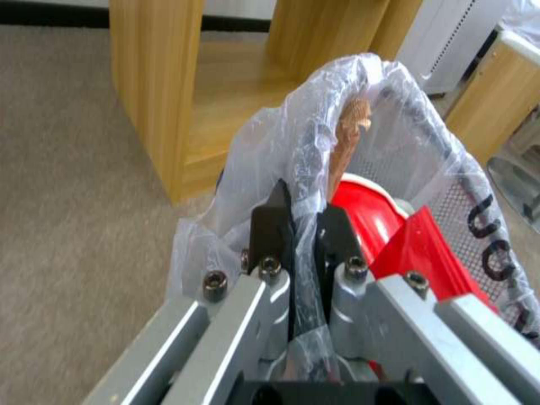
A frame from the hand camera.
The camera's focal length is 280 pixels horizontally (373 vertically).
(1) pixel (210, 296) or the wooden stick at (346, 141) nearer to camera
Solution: pixel (210, 296)
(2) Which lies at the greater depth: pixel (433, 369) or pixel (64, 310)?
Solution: pixel (64, 310)
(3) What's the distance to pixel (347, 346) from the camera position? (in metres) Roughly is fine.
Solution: approximately 0.09 m
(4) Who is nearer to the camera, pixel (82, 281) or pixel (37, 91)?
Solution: pixel (82, 281)
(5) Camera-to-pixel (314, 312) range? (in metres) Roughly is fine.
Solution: approximately 0.10 m
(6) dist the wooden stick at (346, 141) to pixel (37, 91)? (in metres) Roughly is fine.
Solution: approximately 0.83 m
